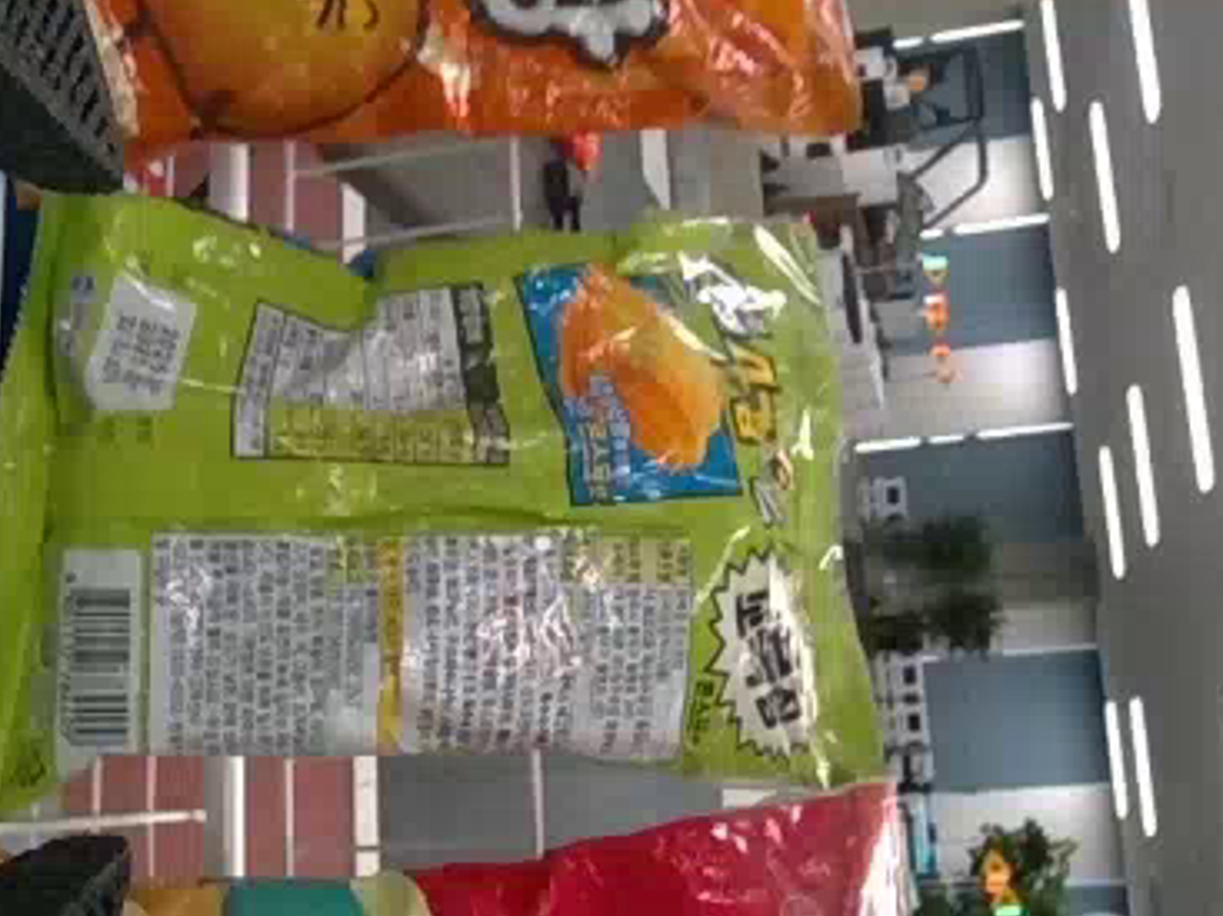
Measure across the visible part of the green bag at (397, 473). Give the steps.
Physical span ≈ 13.2 cm
Endpoints: (389, 248), (407, 751)
Span in the image = √((407 − 389)² + (751 − 248)²) = 503 px
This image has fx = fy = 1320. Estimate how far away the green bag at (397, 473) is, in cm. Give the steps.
Depth = focal length × physical span / span in the image = 1320 × 13.2 / 503 = 34.6 cm
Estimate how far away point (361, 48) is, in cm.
33.6
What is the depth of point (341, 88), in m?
0.339
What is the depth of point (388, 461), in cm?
32.2
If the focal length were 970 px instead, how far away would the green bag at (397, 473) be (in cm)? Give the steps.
Depth = focal length × physical span / span in the image = 970 × 13.2 / 503 = 25.5 cm
